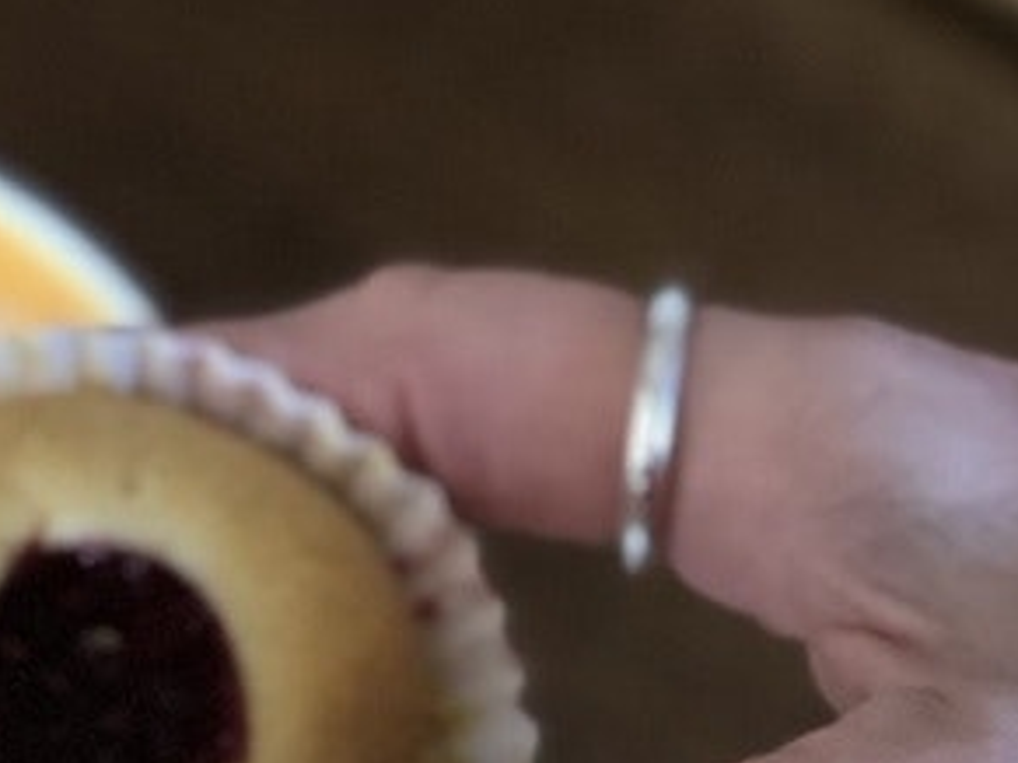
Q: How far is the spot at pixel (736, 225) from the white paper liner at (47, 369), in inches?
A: About 2.4 in.
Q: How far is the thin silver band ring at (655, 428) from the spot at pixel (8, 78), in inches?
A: About 2.7 in.
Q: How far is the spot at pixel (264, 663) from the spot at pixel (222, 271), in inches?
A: About 2.1 in.
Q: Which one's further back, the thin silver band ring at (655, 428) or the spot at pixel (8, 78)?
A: The spot at pixel (8, 78).
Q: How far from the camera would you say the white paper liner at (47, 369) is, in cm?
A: About 24.0 cm.
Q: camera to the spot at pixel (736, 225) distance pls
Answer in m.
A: About 0.276 m.
